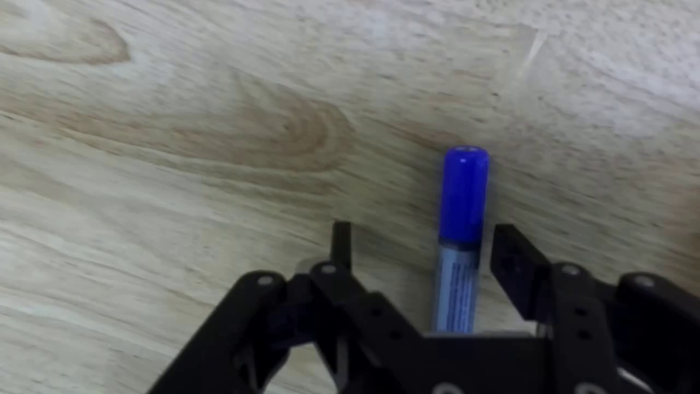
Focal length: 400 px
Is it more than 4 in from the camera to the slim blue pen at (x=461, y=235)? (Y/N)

Y

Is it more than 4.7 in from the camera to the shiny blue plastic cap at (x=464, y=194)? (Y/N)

Y

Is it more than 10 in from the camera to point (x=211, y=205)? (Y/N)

N

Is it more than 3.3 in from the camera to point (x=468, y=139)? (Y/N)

Y

